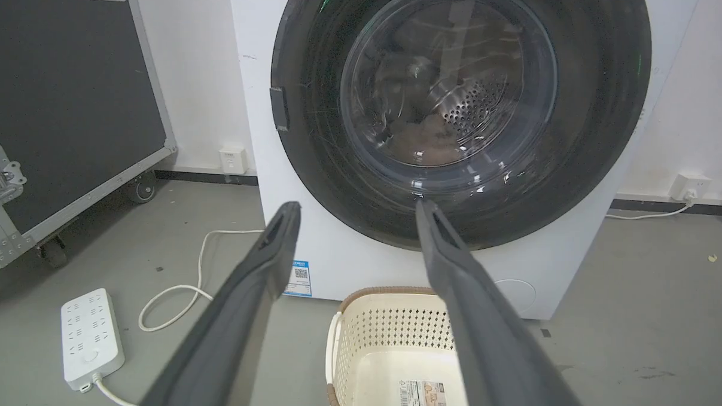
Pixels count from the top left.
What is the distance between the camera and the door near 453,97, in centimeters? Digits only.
45.6

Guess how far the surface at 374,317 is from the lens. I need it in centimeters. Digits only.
57.3

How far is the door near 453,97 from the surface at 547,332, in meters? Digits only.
0.563

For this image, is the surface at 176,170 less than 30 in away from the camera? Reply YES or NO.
NO

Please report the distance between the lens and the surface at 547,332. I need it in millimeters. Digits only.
649

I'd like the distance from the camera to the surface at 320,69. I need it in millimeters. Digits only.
413

